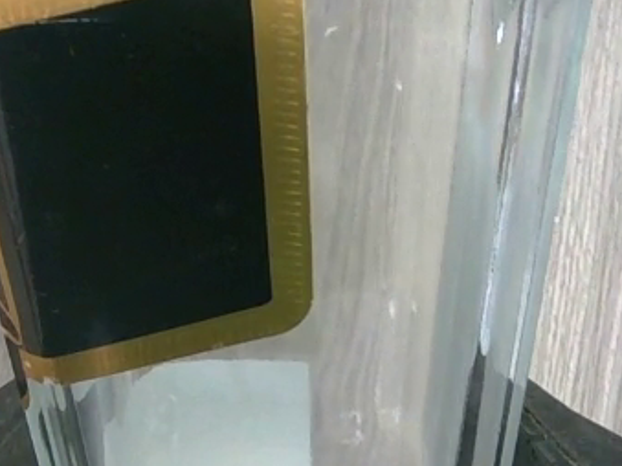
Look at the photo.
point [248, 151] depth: 7.3 centimeters
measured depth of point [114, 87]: 7.1 centimeters
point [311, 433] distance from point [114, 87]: 4.4 centimeters
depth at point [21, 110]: 7.2 centimeters
